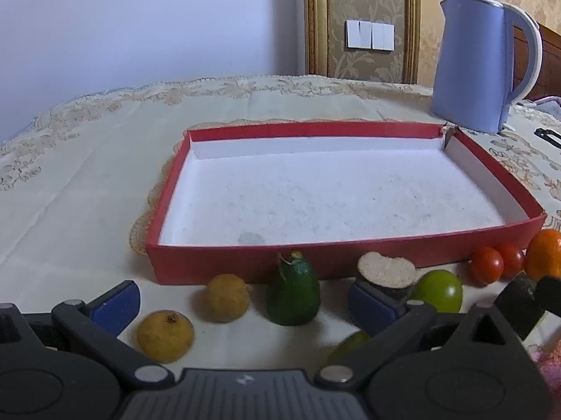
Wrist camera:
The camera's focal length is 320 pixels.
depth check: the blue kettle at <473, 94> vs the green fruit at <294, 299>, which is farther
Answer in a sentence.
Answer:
Between the blue kettle at <473, 94> and the green fruit at <294, 299>, the object deeper in the scene is the blue kettle.
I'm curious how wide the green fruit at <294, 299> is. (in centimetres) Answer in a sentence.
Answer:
From the image, the width of the green fruit at <294, 299> is estimated at 2.8 centimetres.
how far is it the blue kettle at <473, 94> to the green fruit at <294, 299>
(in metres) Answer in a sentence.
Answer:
Between the blue kettle at <473, 94> and the green fruit at <294, 299>, the distance is 0.466 metres.
